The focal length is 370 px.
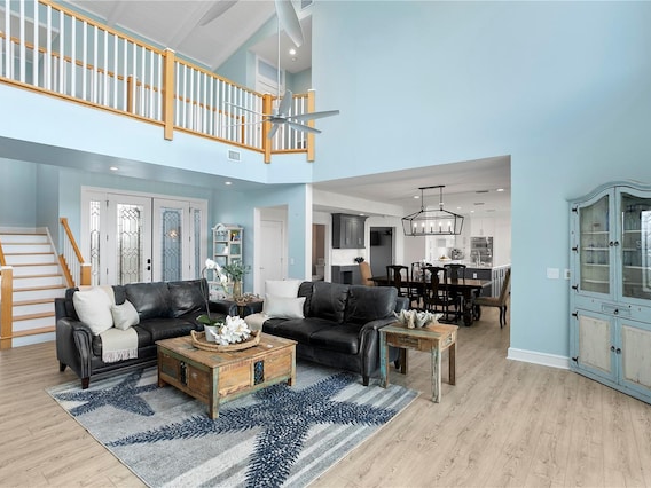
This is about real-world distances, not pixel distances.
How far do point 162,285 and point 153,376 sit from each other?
4.28 ft

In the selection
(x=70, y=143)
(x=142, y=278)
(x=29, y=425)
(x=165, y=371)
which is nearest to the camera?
(x=29, y=425)

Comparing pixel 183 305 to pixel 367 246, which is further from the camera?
pixel 367 246

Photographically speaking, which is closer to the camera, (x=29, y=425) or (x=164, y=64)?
(x=29, y=425)

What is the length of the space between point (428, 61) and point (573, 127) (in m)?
2.04

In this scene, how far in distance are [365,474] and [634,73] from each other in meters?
4.54

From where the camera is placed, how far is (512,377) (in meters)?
4.01

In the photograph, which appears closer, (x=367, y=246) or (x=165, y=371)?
(x=165, y=371)

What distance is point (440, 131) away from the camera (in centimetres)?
504

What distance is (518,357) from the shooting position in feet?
15.0

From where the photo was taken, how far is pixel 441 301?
6.72 m

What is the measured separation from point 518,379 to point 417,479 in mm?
2268

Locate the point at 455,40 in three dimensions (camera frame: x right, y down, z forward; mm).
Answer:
(1693, -2664, 4857)

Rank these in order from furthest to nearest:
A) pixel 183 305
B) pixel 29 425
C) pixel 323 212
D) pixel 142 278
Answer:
pixel 323 212 → pixel 142 278 → pixel 183 305 → pixel 29 425

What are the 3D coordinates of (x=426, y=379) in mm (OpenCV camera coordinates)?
(1052, 1418, 3865)

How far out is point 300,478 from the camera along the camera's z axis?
220cm

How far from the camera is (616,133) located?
3.93 m

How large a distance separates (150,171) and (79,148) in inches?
46.3

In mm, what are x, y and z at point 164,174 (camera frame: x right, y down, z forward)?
(-2466, -1060, 5478)

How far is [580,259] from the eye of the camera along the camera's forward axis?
13.5ft

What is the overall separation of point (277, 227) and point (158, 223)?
2595mm

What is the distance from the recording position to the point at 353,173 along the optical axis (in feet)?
19.3

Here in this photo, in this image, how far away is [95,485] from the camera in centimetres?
209
